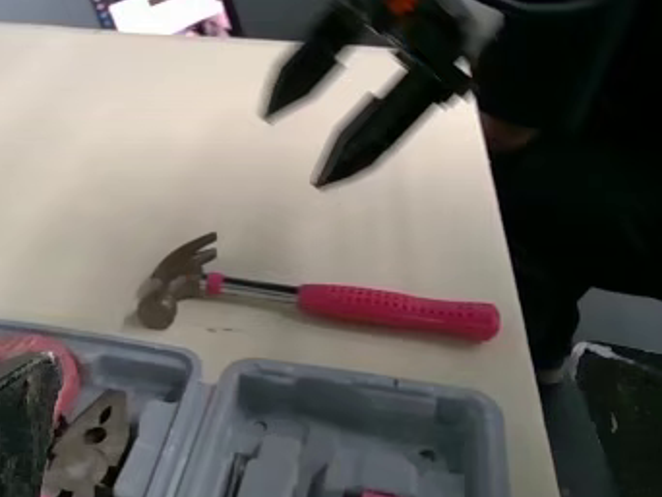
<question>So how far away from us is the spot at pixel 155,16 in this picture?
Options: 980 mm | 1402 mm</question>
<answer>980 mm</answer>
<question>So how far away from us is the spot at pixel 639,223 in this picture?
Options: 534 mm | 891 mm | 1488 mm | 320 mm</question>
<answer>891 mm</answer>
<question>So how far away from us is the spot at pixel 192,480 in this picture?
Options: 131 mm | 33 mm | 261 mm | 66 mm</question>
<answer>261 mm</answer>
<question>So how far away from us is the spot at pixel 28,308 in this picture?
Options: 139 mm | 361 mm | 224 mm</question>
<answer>361 mm</answer>
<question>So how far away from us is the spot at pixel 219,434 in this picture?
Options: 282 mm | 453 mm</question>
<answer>282 mm</answer>
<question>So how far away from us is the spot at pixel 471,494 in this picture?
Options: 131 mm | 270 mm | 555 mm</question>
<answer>270 mm</answer>
